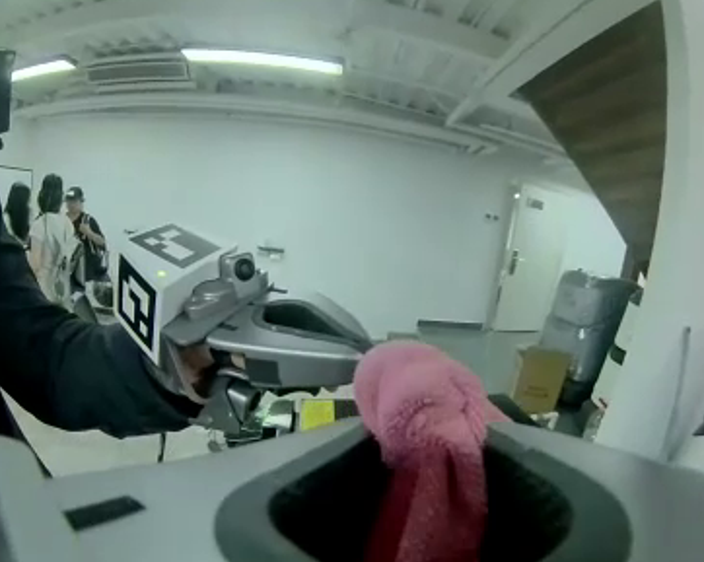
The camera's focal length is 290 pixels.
Seen from the camera, of the spot at pixel (218, 76) and the spot at pixel (629, 224) the further one is the spot at pixel (218, 76).
In the real scene, the spot at pixel (629, 224) and the spot at pixel (310, 179) are separated by 3.4 m, point to point.
The depth of the spot at pixel (310, 179) is 3.3 m.
In this image, the depth of the spot at pixel (277, 166) is roughly 3.3 m.
The distance between the lens and the spot at pixel (545, 175) is 3.3 m.
From the lens, the spot at pixel (179, 201) is about 3.3 m away.
The depth of the spot at pixel (424, 205) is 3.4 m.
